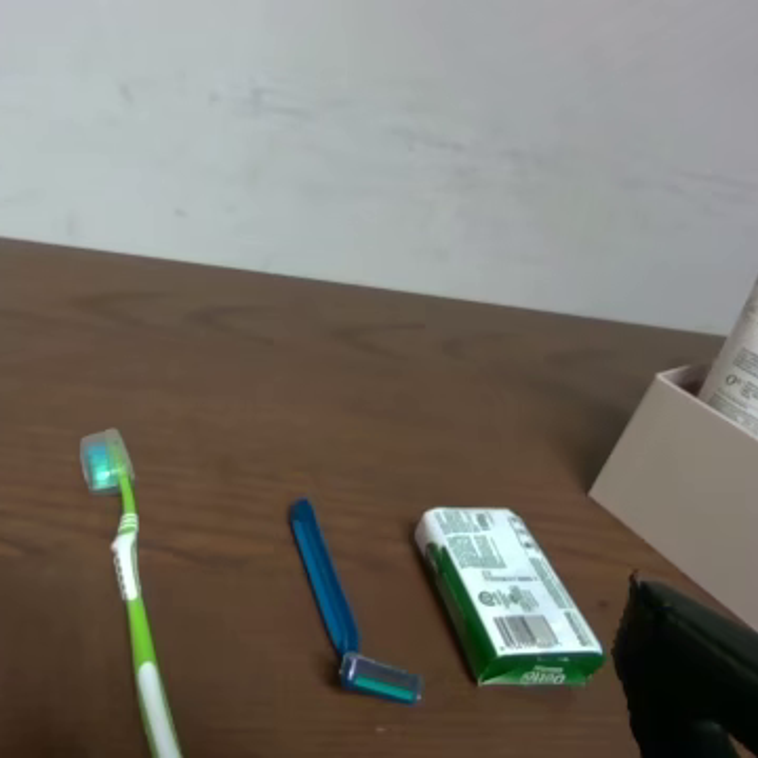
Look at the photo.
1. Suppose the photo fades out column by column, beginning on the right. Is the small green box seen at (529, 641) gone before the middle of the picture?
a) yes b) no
a
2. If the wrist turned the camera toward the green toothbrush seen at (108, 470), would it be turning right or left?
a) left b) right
a
